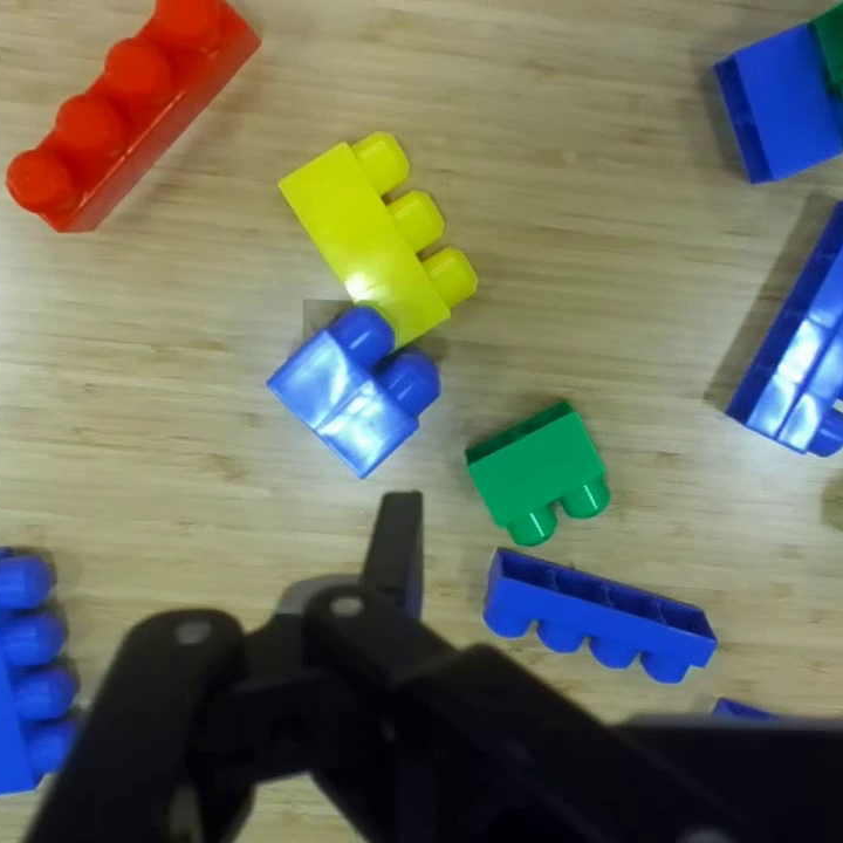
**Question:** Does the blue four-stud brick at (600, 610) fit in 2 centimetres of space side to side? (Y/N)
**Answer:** N

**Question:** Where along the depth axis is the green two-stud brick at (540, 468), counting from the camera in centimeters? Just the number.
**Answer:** 43.6

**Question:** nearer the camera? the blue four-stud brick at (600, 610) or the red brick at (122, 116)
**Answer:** red brick

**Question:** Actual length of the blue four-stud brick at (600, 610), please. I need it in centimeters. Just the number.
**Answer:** 12.9

